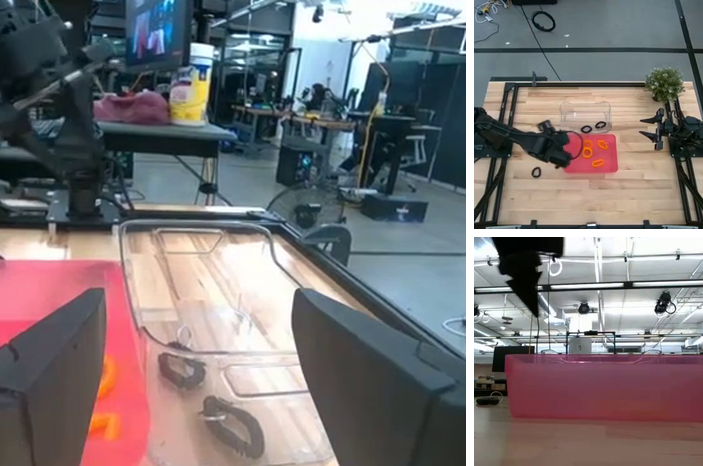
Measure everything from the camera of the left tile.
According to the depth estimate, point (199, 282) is 23 inches from the camera.
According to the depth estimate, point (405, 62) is 189 inches from the camera.
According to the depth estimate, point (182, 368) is 16 inches from the camera.
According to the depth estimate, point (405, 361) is 3 inches from the camera.
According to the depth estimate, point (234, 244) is 29 inches from the camera.
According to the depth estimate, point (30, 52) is 14 inches from the camera.
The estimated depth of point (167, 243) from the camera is 28 inches.
